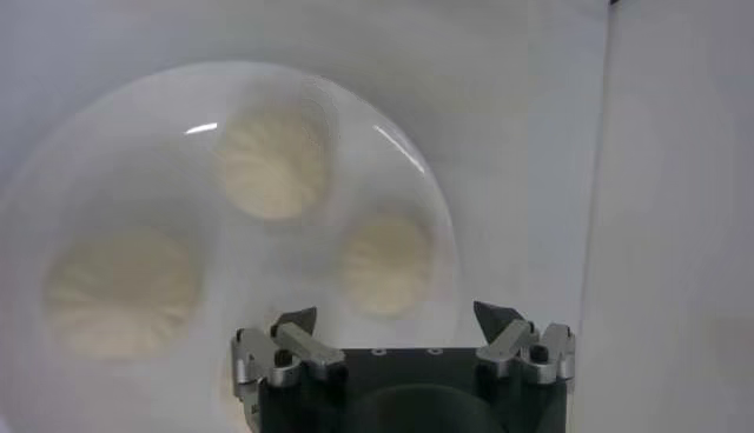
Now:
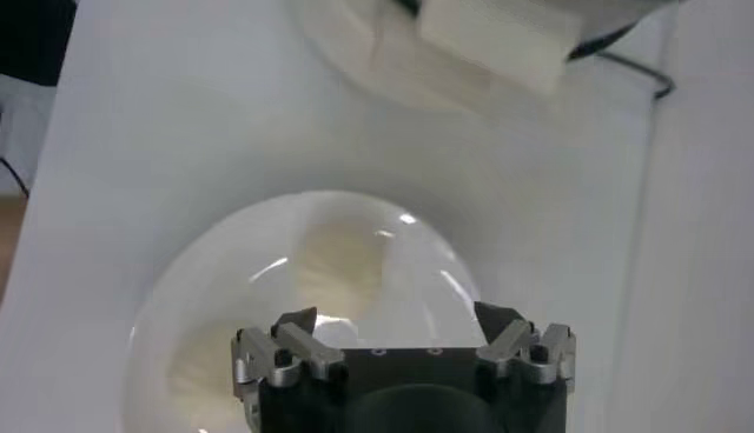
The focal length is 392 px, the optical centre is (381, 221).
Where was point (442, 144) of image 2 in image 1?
[394, 34]
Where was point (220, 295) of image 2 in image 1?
[126, 193]
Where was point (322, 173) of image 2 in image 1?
[253, 55]
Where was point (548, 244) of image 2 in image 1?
[512, 154]
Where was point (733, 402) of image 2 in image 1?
[702, 297]
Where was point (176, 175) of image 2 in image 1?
[55, 40]
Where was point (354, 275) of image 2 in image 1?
[297, 176]
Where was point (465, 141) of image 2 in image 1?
[420, 34]
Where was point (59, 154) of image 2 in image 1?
out of view
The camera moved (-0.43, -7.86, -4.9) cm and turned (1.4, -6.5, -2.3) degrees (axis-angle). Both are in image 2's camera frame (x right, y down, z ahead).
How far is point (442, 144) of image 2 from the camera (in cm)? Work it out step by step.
In image 1: (394, 34)
Lens distortion: small
Without the rotation = (394, 34) rotated by (-1.4, 6.5, 2.3) degrees = (446, 45)
Disparity in y = 45 - 144 = -99 px
Pixels from centre = 45 - 221 = -176 px
Depth = (focal length * move down - pixels from centre * move ahead) / disparity = (392 * (-7.86) - (-176) * (-4.9)) / (-99) = (-3081.12 - 862.4) / (-99) = -3943.52 / (-99) = 39.8 cm
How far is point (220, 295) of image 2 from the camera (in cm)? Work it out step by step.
In image 1: (126, 193)
Lens distortion: small
Without the rotation = (126, 193) rotated by (-1.4, 6.5, 2.3) degrees = (187, 195)
Disparity in y = 195 - 295 = -100 px
Pixels from centre = 195 - 221 = -26 px
Depth = (focal length * move down - pixels from centre * move ahead) / disparity = (392 * (-7.86) - (-26) * (-4.9)) / (-100) = (-3081.12 - 127.4) / (-100) = -3208.52 / (-100) = 32.1 cm
